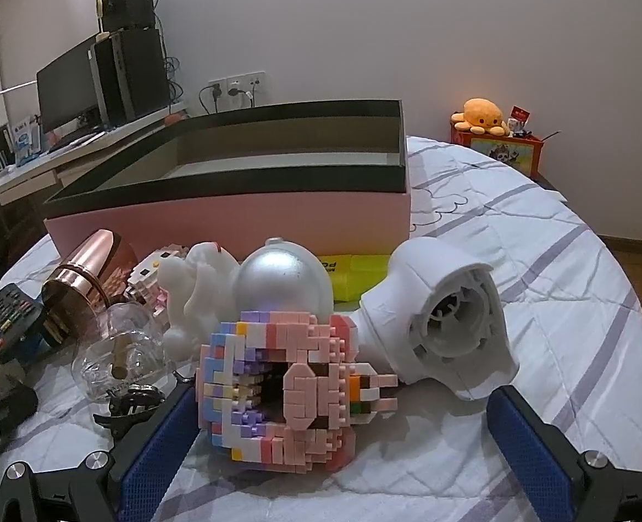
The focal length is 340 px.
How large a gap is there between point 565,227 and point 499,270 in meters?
0.091

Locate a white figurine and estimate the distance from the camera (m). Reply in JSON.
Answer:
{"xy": [196, 295], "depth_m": 0.117}

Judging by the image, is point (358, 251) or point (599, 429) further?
point (358, 251)

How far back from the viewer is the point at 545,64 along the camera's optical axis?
96.2 cm

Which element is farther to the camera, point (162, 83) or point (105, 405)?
point (162, 83)

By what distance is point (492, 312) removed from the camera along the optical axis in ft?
0.356

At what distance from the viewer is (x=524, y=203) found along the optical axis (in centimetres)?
23.2

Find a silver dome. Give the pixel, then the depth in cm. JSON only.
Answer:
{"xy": [281, 279], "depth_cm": 12.4}

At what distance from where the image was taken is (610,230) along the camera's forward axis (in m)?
1.281

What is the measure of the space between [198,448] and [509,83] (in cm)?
145.1

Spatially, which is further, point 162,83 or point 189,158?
point 162,83

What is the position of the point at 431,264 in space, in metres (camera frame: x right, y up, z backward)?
(0.034, -0.001, -0.100)

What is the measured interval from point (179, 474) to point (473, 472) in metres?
0.098

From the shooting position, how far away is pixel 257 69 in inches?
46.38

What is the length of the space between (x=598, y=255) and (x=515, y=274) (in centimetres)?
8.0

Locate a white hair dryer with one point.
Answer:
[438,317]

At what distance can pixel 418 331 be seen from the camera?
103 mm

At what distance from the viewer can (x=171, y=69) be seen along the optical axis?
1194 mm

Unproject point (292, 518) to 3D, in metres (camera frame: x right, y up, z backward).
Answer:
(-0.010, -0.075, -0.078)

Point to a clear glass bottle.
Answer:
(122, 350)

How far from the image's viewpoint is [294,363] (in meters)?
0.094
